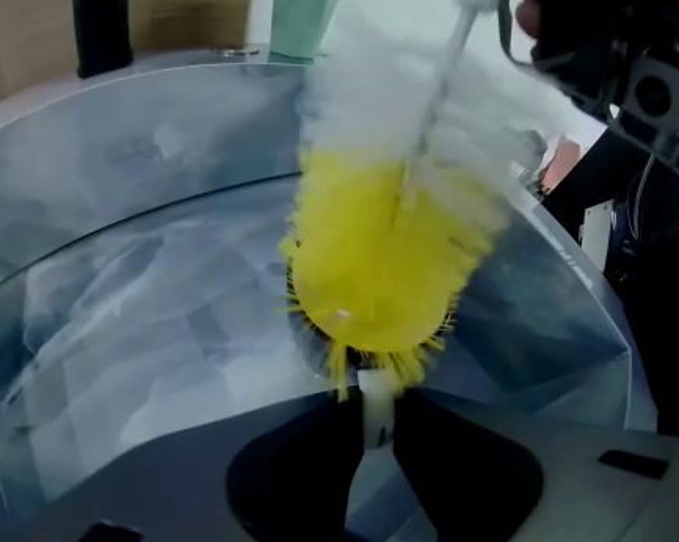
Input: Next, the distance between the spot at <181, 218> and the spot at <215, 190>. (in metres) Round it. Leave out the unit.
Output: 0.05
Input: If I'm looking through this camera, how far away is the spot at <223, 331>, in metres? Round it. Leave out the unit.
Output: 0.17
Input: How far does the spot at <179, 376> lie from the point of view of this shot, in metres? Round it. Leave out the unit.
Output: 0.15
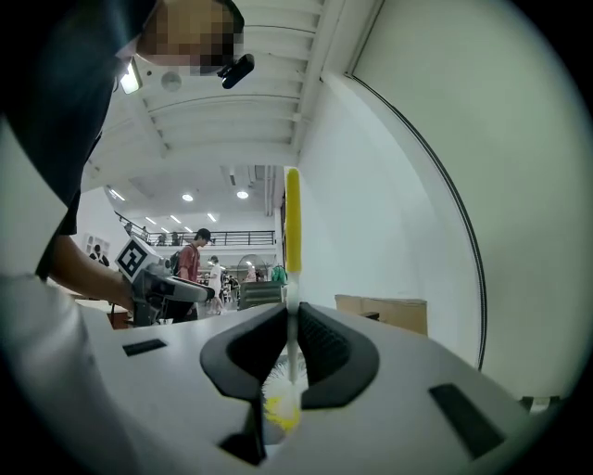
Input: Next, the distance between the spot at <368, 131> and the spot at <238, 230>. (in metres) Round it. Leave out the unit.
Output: 6.60
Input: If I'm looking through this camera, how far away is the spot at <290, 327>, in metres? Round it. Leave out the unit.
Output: 0.10
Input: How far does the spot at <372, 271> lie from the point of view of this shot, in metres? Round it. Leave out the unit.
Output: 0.54
